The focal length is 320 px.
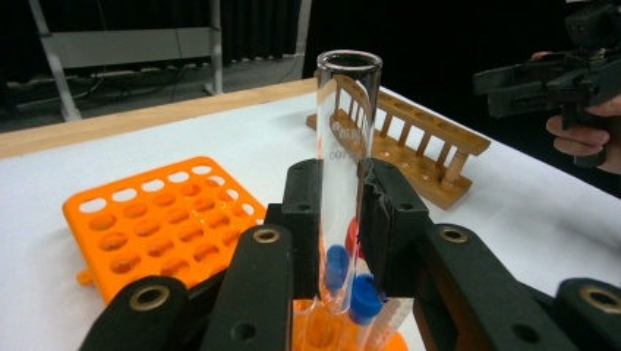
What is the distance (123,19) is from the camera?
1687mm

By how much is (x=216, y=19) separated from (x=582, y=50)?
5.632 ft

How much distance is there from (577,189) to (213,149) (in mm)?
516

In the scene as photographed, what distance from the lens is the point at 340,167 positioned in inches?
3.13

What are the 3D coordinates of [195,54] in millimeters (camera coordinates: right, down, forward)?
(-646, -683, 1778)

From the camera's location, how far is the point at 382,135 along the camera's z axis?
0.464 metres

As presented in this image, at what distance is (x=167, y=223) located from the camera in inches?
9.28

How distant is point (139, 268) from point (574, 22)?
1.360ft

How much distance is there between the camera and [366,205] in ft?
0.303

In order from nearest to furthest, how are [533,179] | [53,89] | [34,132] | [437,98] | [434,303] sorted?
[434,303] → [34,132] → [533,179] → [437,98] → [53,89]

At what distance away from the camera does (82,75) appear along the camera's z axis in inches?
72.14

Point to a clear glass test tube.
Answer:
[347, 138]

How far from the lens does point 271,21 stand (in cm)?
244.2

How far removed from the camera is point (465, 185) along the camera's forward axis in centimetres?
39.8

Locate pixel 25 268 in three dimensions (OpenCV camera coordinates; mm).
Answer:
(-219, 71, 242)

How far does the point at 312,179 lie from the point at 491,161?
0.481 m

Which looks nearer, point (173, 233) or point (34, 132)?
point (173, 233)

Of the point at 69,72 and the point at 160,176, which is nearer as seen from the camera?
the point at 160,176
